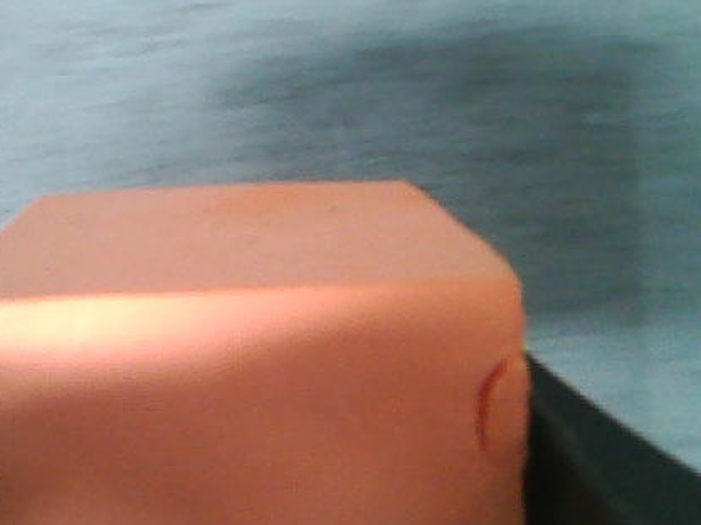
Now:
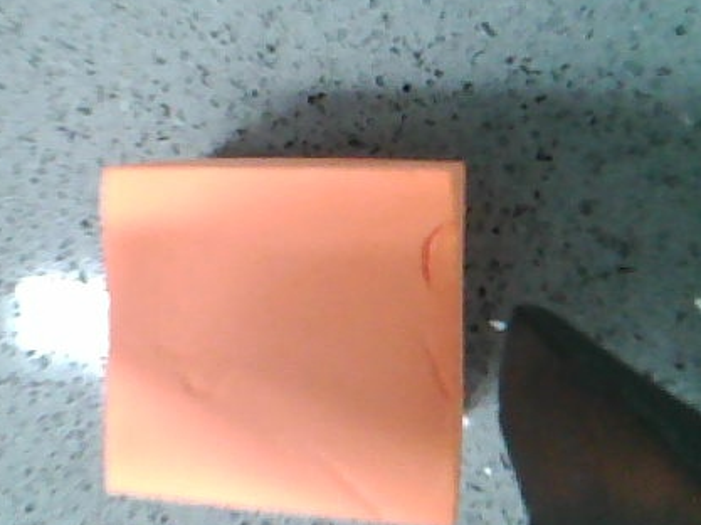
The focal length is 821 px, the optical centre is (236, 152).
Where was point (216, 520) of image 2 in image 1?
out of view
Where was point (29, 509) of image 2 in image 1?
out of view
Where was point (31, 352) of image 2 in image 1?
out of view
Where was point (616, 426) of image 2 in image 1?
on the gripper
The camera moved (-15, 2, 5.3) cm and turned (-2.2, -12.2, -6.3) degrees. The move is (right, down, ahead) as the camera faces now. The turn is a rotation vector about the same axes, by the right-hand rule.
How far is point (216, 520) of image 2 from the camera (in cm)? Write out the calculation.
In image 1: out of view, so can't triangulate
Estimated depth ≈ 19.3 cm
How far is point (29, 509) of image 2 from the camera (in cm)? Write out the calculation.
In image 1: out of view, so can't triangulate
Estimated depth ≈ 20.5 cm
